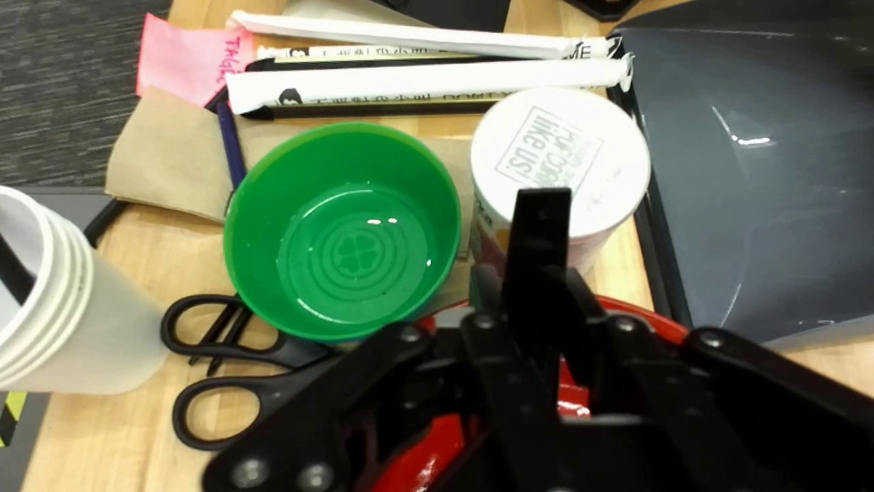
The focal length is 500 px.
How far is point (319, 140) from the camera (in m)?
0.28
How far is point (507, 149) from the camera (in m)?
0.23
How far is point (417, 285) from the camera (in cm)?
28.2
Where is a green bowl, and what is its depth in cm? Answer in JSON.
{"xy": [344, 223], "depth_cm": 29.9}
